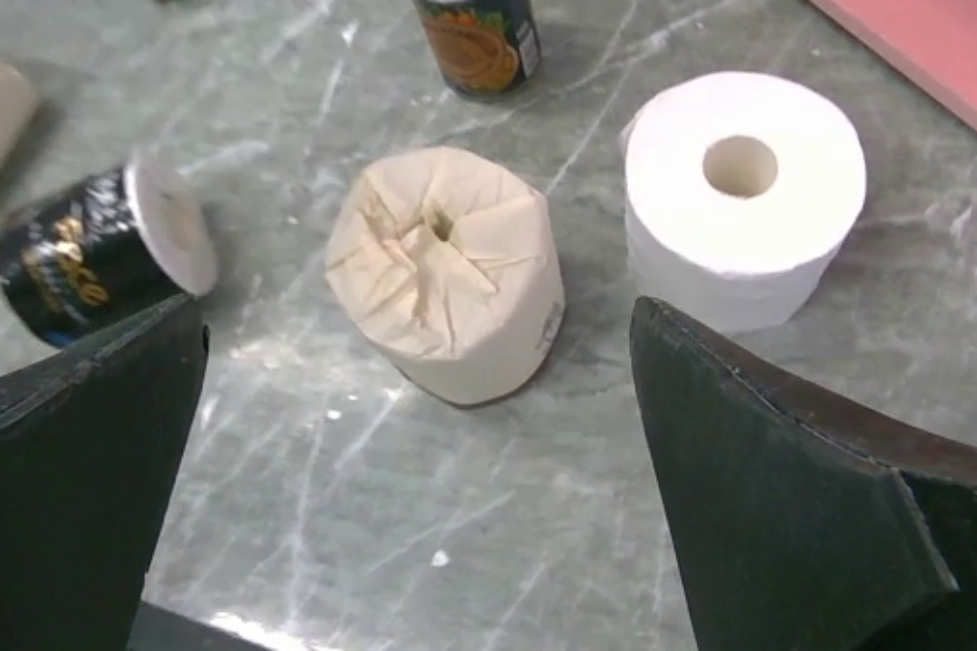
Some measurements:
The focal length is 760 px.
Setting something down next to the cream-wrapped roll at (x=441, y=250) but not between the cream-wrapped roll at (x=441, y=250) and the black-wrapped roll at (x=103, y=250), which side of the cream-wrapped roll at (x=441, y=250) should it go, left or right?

right

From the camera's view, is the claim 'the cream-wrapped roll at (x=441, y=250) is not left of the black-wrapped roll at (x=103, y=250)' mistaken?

no

